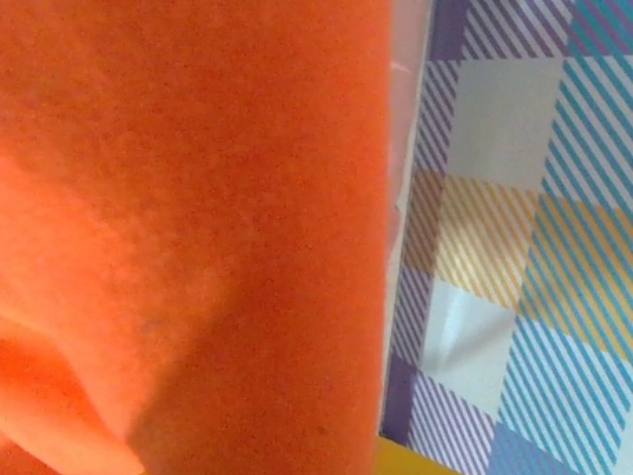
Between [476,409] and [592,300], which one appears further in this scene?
[476,409]

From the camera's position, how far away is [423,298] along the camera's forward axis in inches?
18.75

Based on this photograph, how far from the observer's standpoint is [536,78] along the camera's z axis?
37.3cm

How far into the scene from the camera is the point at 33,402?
14.8cm

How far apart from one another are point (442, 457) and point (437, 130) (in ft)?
0.916

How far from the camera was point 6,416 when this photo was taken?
0.151 metres

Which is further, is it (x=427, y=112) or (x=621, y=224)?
(x=427, y=112)

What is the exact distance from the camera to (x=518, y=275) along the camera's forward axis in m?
0.395

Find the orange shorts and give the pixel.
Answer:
(131, 187)

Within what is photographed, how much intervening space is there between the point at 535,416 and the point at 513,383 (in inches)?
1.05

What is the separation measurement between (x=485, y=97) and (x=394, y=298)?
0.194 meters

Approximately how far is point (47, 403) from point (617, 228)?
1.054ft

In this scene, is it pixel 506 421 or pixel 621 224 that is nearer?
pixel 621 224

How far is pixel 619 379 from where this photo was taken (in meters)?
0.338

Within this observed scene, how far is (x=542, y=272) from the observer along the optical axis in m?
0.378

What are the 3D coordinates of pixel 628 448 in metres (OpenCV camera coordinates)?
(0.190, 0.129, 0.337)

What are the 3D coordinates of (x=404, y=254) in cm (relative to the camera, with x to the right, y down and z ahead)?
(7.8, 1.5, 48.8)

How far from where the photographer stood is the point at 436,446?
0.477 m
